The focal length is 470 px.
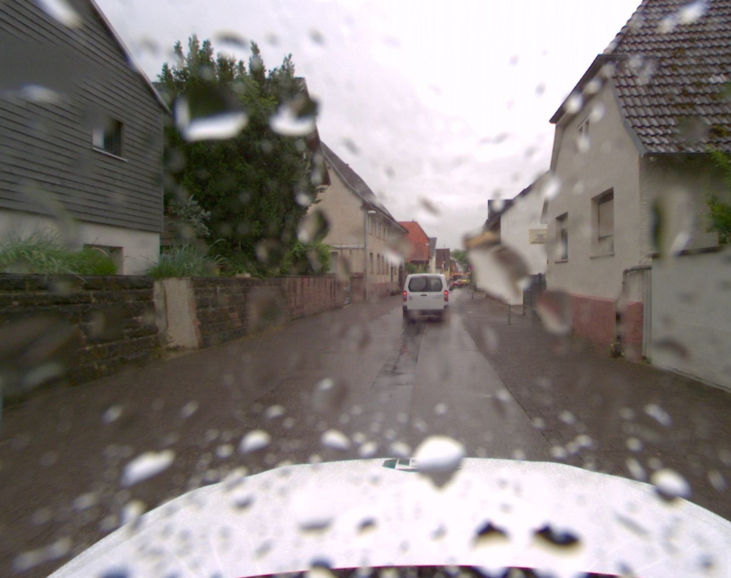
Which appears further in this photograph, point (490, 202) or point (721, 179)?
point (490, 202)

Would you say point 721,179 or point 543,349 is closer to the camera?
point 721,179

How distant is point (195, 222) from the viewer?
11.6 metres

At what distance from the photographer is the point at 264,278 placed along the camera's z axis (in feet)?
44.5

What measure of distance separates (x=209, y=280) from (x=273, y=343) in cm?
190

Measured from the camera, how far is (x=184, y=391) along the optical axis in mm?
6397

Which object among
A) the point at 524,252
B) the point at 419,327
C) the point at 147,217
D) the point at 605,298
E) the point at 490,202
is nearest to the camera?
the point at 605,298

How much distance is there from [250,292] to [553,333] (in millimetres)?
8037

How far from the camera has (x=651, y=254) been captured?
7295 millimetres

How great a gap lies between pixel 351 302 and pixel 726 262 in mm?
25186

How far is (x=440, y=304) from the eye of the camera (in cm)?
1700

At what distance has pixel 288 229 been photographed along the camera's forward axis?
1391 centimetres

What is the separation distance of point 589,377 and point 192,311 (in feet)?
24.8

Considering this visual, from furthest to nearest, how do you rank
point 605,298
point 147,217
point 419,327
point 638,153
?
point 419,327 > point 147,217 > point 605,298 > point 638,153

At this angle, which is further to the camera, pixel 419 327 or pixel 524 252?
pixel 524 252

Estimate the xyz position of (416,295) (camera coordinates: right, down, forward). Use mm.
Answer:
(1913, 231, 17160)

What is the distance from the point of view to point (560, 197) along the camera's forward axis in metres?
13.2

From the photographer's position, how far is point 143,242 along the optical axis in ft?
34.4

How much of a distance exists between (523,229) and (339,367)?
21.0m

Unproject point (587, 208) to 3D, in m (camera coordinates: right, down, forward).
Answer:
(5.31, -1.89, 10.68)

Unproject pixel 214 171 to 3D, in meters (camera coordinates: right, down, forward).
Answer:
(-3.79, -2.97, 12.49)

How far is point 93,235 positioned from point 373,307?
1740 centimetres

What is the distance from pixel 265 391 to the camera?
21.2 feet
